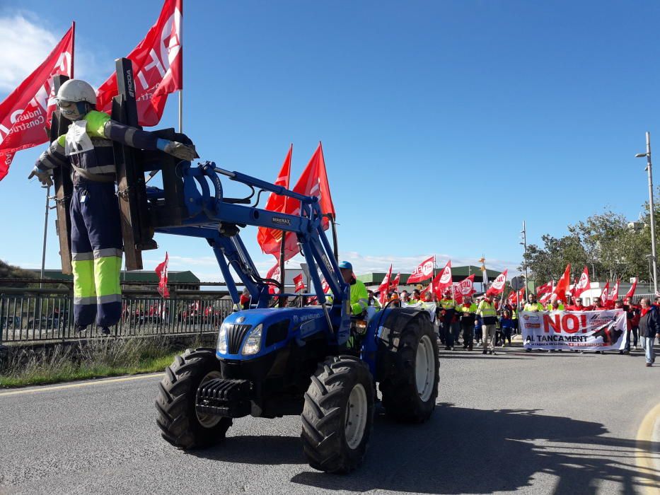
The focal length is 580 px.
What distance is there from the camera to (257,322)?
511 cm

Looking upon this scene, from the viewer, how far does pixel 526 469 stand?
16.9ft

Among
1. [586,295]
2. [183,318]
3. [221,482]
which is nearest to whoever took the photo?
[221,482]

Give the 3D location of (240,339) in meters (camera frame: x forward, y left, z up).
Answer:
(5.08, 0.79, -0.81)

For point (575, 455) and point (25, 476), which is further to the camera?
point (575, 455)

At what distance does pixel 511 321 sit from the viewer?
21984 millimetres

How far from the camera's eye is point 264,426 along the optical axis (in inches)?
257

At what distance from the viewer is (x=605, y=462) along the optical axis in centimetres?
535

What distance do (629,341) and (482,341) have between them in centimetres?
482

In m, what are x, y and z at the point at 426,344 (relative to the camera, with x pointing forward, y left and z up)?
(7.45, -1.24, -1.25)

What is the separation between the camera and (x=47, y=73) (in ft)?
44.9

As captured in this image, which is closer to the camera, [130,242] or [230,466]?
[130,242]

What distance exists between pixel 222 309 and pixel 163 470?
1007 centimetres

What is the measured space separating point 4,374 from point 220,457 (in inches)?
237

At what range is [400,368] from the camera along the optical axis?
640 cm

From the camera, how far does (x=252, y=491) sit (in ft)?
14.6

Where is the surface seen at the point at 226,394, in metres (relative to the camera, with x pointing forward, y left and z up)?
(4.98, 0.89, -1.27)

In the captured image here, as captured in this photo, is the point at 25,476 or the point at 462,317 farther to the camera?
the point at 462,317

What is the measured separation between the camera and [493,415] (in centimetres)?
746

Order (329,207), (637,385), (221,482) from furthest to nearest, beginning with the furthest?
(329,207)
(637,385)
(221,482)

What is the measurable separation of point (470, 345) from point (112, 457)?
15.0m

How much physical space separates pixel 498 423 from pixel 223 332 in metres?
3.75

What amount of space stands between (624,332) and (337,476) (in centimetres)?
1579
